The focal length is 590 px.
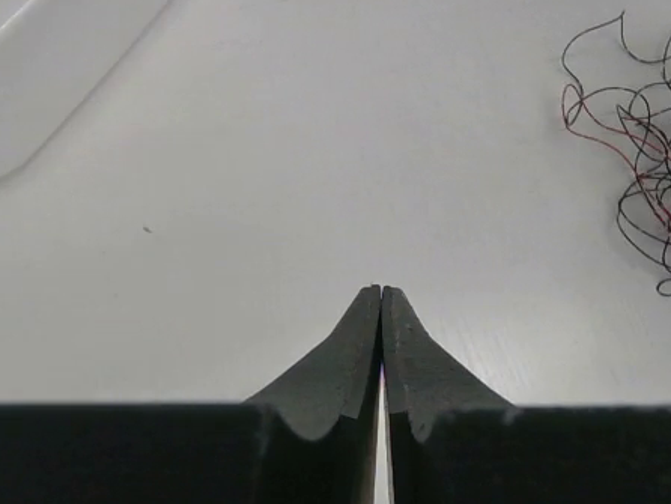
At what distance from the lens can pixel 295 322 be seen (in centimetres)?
42.7

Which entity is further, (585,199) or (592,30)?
(592,30)

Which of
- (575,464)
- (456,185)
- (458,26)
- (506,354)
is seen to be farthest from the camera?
(458,26)

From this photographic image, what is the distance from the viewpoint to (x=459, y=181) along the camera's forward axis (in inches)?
18.15

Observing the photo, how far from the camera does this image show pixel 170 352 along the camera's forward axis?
1.372 feet

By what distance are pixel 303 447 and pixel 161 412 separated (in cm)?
1.1

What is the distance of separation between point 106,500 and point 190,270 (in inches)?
16.33

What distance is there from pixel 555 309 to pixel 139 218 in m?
0.32

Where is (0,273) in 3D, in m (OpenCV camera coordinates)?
(-0.237, 0.014, 0.427)

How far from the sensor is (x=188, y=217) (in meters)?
0.44

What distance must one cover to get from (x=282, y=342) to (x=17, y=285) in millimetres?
189

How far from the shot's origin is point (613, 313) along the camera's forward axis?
0.44 meters

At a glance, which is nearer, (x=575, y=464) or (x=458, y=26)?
(x=575, y=464)

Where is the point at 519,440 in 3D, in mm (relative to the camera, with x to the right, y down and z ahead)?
(9, 10, 30)

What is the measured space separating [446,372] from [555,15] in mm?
514

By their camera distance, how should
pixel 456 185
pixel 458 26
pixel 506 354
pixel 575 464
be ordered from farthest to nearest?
1. pixel 458 26
2. pixel 456 185
3. pixel 506 354
4. pixel 575 464

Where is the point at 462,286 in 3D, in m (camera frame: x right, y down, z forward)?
(0.093, 0.026, 0.438)

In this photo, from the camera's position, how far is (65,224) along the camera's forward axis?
43.9 cm

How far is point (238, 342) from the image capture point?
16.61 inches

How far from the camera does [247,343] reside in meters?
0.42

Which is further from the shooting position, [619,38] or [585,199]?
[619,38]

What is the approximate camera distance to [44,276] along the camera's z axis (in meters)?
0.43

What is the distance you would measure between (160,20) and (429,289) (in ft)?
1.02
